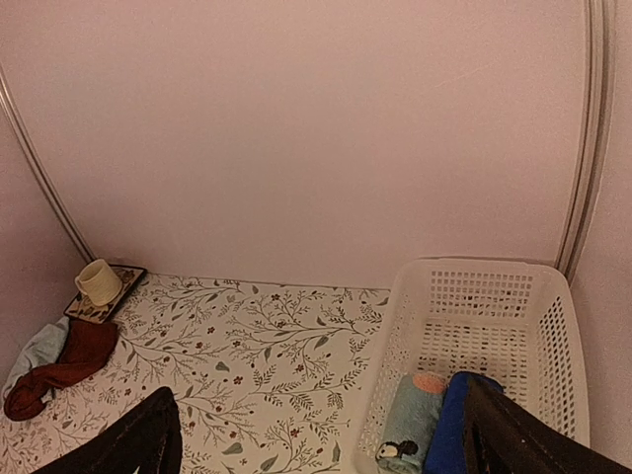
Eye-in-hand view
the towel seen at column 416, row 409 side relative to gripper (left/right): Right.
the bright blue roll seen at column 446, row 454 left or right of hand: Right.
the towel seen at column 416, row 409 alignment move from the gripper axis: Right by 11.8 cm and down by 25.4 cm.
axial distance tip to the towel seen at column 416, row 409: 17.0 cm.
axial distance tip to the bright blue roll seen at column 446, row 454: 9.9 cm.
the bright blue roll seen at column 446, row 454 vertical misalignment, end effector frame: Down by 24.9 cm.
